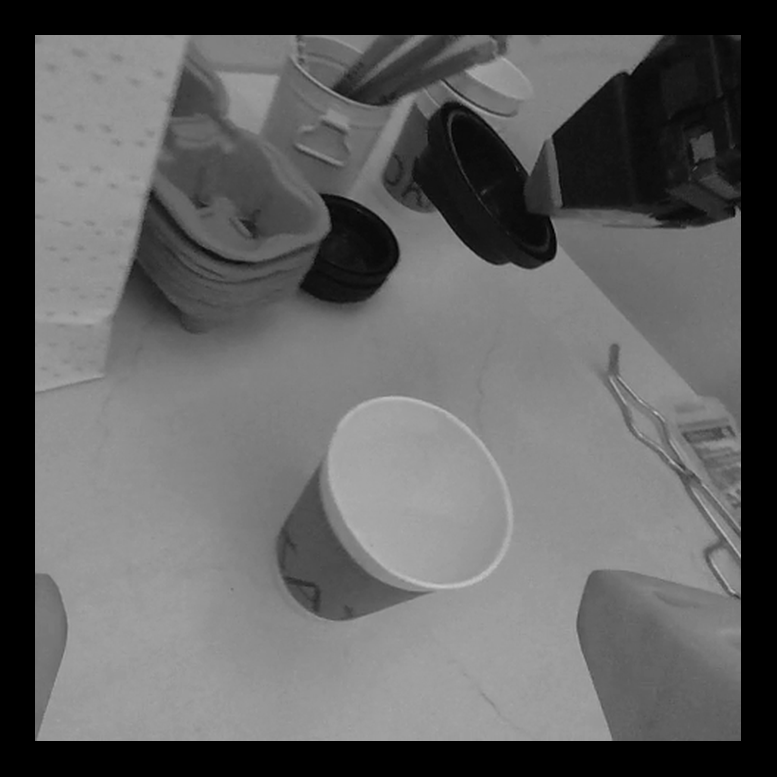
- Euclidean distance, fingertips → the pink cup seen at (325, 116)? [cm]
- The pink cup seen at (325, 116) is 39.3 cm away.
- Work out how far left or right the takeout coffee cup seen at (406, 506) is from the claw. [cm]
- About 4.4 cm to the right, I think.
